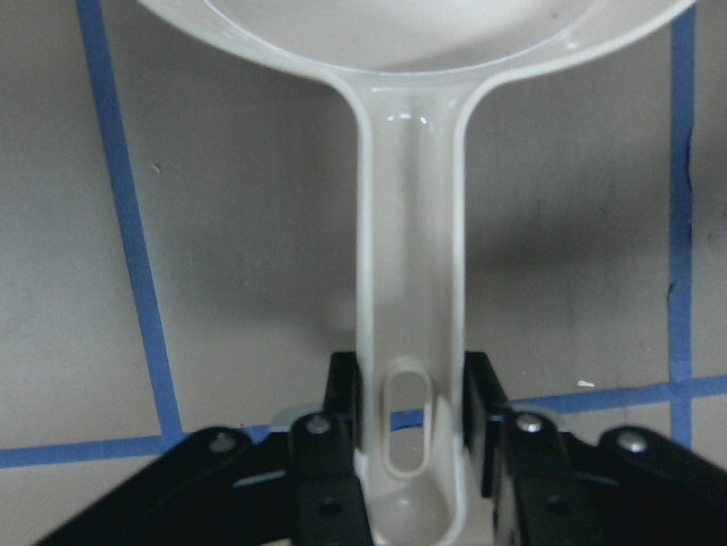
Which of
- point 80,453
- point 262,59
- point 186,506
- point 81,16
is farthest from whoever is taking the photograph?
point 80,453

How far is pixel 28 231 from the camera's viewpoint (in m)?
0.23

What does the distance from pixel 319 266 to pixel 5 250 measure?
0.14 metres

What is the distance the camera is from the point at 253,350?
0.24m

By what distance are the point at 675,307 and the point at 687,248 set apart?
0.090 feet

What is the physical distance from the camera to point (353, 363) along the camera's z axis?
5.70 inches

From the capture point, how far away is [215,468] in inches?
3.75

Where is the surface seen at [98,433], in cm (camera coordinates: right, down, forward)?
(-12.7, 7.6, 24.6)

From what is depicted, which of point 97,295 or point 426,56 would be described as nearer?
point 426,56

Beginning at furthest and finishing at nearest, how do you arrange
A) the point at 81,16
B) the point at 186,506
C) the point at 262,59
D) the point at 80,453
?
the point at 80,453 → the point at 81,16 → the point at 262,59 → the point at 186,506

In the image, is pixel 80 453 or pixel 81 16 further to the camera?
pixel 80 453

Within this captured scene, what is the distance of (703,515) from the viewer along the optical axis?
8.8 cm

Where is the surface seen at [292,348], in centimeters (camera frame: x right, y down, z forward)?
(-3.5, 3.5, 24.1)

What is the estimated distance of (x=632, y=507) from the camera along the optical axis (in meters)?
0.10

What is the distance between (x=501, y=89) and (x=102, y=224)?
18.4cm

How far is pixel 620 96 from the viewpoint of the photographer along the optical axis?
0.23 metres

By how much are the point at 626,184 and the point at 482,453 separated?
0.533 ft

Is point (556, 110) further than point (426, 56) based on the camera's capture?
Yes

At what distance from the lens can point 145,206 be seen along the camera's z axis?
0.23 meters

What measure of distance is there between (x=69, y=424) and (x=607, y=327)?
25.3cm

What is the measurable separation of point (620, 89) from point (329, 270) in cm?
14.9

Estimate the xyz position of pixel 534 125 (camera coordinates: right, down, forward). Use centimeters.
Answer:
(7.2, -6.4, 22.8)

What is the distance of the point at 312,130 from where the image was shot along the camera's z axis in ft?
0.75
